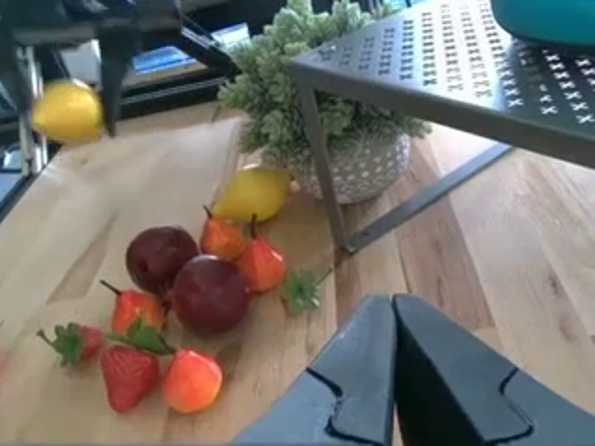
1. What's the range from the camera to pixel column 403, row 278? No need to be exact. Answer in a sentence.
The depth of pixel column 403, row 278 is 0.37 metres.
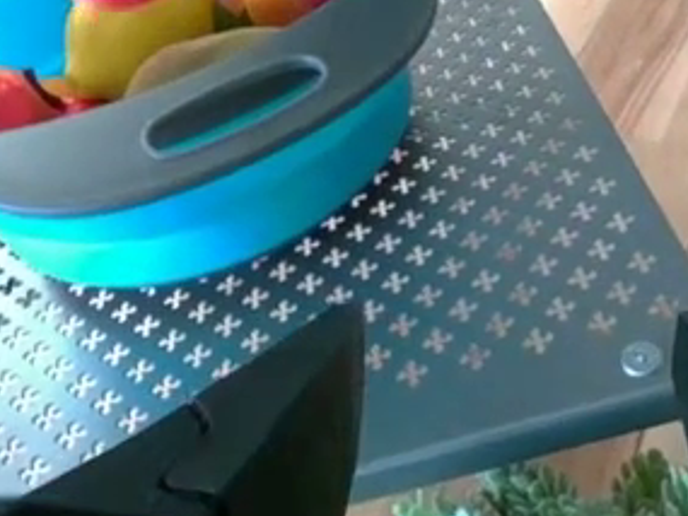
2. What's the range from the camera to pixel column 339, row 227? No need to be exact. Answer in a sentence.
The depth of pixel column 339, row 227 is 0.24 metres.
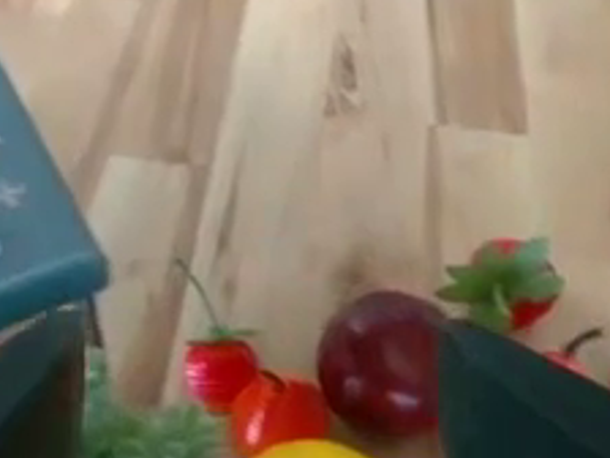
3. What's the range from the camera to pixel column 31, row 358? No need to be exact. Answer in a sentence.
The depth of pixel column 31, row 358 is 0.09 metres.
